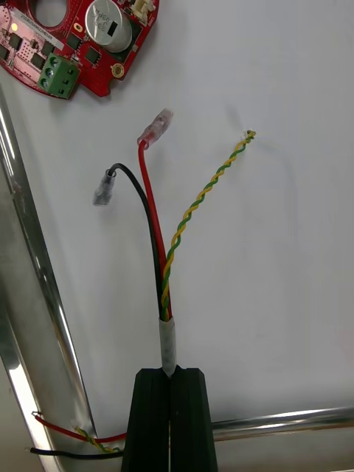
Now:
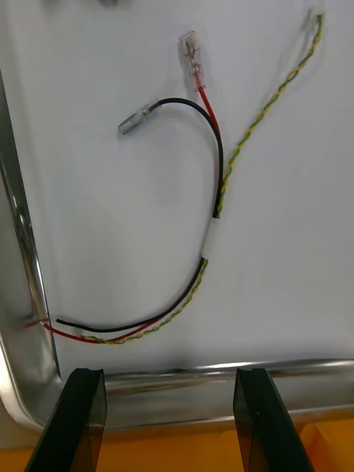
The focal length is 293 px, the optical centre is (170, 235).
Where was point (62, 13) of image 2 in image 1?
[67, 115]
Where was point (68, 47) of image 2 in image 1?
[74, 140]
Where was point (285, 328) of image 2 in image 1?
[320, 373]
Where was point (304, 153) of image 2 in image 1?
[304, 196]
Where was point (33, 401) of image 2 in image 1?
[70, 463]
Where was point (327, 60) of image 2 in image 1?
[309, 110]
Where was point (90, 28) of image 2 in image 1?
[90, 122]
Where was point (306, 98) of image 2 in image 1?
[295, 146]
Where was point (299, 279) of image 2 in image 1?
[324, 320]
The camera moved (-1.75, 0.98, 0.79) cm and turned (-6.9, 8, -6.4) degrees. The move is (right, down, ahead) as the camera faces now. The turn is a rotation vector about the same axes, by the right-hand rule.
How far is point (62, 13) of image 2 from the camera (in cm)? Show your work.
Same point in image 1: (67, 115)
Lens distortion: too large to triangulate
Depth by eye ≈ 12.0 cm
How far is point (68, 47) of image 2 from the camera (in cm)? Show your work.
Same point in image 1: (74, 140)
Lens distortion: small
Without the rotation = (74, 140) rotated by (6.9, -8, 6.4) degrees = (35, 78)
Shift in x = 35 - 68 = -33 px
Pixels from centre = 35 - 170 = -135 px
Depth = (focal length × move right - pixels from centre × move ahead) / shift = (293 × (-1.75) - (-135) × 0.79) / (-33) = (-512.75 - (-106.65)) / (-33) = -406.1 / (-33) = 12.3 cm
